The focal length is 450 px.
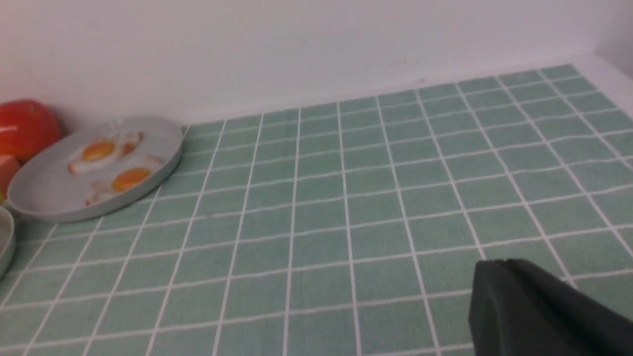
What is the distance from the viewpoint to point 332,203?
407mm

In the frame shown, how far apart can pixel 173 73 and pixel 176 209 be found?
19.1 cm

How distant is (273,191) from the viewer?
0.439m

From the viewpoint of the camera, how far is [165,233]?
0.415 m

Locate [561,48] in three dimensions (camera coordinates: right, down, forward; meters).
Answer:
(0.277, -0.162, 0.530)

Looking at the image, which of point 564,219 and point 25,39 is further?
point 25,39

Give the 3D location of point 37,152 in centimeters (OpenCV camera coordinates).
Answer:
(-33.6, -4.0, 52.6)

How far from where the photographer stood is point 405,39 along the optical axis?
519mm

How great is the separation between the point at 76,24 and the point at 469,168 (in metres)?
0.454

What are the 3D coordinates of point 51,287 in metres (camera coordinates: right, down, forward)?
(-0.233, 0.086, 0.382)

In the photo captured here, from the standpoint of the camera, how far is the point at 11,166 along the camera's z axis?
505 millimetres

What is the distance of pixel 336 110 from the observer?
0.551 meters

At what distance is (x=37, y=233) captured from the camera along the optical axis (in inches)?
17.70

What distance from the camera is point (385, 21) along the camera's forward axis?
0.506 metres

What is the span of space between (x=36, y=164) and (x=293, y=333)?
39.8 cm

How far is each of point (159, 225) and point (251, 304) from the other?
0.150 meters

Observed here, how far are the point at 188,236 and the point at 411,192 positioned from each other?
0.673 feet

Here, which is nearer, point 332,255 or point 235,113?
point 332,255

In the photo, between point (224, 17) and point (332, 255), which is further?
point (224, 17)

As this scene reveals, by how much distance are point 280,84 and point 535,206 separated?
1.076ft

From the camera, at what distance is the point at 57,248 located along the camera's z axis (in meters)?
0.424

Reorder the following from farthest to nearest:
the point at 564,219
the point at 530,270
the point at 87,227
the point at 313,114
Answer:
the point at 313,114 > the point at 87,227 > the point at 564,219 > the point at 530,270

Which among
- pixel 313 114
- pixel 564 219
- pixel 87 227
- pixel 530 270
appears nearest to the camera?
pixel 530 270
